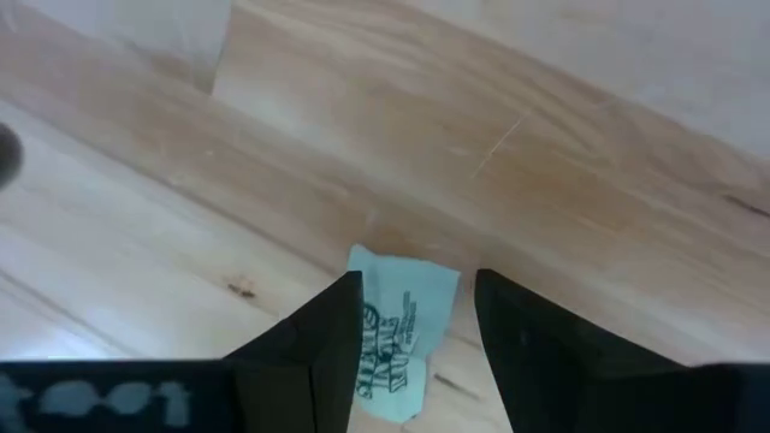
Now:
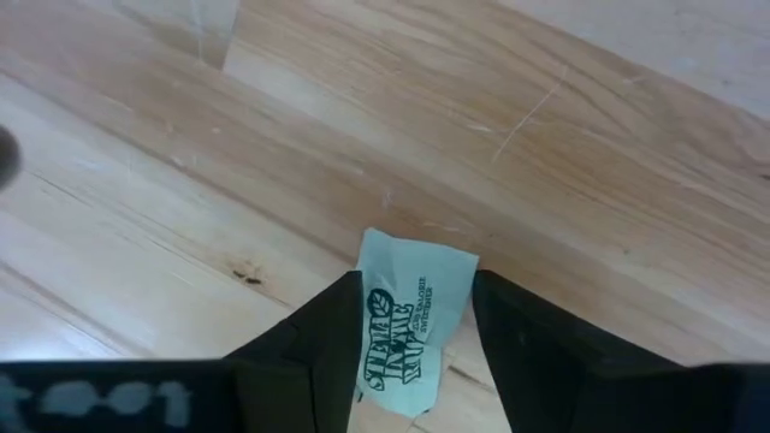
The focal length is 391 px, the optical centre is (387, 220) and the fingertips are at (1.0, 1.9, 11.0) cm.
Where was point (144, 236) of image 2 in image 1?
[143, 251]
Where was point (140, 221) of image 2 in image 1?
[143, 237]
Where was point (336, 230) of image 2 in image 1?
[323, 247]
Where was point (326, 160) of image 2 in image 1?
[313, 181]
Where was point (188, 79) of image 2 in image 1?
[179, 104]
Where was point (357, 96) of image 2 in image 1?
[342, 121]
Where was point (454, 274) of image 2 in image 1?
[437, 289]
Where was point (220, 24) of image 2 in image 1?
[208, 52]
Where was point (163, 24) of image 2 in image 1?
[152, 51]
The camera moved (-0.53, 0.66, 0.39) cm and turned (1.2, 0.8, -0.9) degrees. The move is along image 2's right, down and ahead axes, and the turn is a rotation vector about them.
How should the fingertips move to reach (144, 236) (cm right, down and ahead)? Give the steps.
Match in image 1: (143, 251)
Lens distortion: small
Corrected for the turn = (143, 251) rotated by (-1.2, -0.8, 0.9) degrees = (134, 256)
Shift in y = 256 − 236 = 20 px
Pixels from centre = 256 − 220 = 36 px
Depth = (focal length × move down − pixels from centre × move ahead) ÷ shift = (391 × 0.66 − 36 × 0.39) ÷ 20 = (258.06 − 14.04) ÷ 20 = 244.02 ÷ 20 = 12.2 cm
Right of the camera = (x − centre x) × depth ÷ focal length = (144 − 387) × 12.2 ÷ 391 = -7.6 cm
Down from the camera = (y − centre y) × depth ÷ focal length = (236 − 220) × 12.2 ÷ 391 = 0.5 cm
Offset = (right, down, depth) − fingertips = (-7.6, 0.5, 12.2) − (1.0, 1.9, 11.0) = (-8.6, -1.4, 1.2) cm
Would the fingertips close on that exact spot? no
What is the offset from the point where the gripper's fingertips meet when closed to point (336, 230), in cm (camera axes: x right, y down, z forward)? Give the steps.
Match in image 1: (323, 247)
Lens distortion: small
Corrected for the turn = (323, 247) rotated by (-1.2, -0.8, 0.9) degrees = (317, 254)
Shift in y = 254 − 230 = 24 px
Pixels from centre = 254 − 220 = 34 px
Depth = (focal length × move down − pixels from centre × move ahead) ÷ shift = (391 × 0.66 − 34 × 0.39) ÷ 24 = (258.06 − 13.26) ÷ 24 = 244.8 ÷ 24 = 10.2 cm
Right of the camera = (x − centre x) × depth ÷ focal length = (336 − 387) × 10.2 ÷ 391 = -1.3 cm
Down from the camera = (y − centre y) × depth ÷ focal length = (230 − 220) × 10.2 ÷ 391 = 0.3 cm
Offset = (right, down, depth) − fingertips = (-1.3, 0.3, 10.2) − (1.0, 1.9, 11.0) = (-2.3, -1.6, -0.8) cm
Would the fingertips close on that exact spot? no
